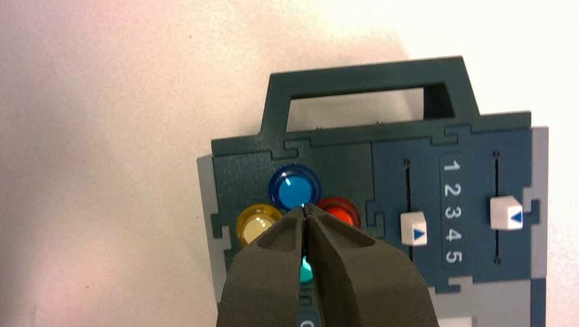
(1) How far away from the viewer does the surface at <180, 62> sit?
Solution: Approximately 260mm.
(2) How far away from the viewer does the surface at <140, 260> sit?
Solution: Approximately 283mm.
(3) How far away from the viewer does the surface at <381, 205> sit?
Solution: Approximately 184mm.
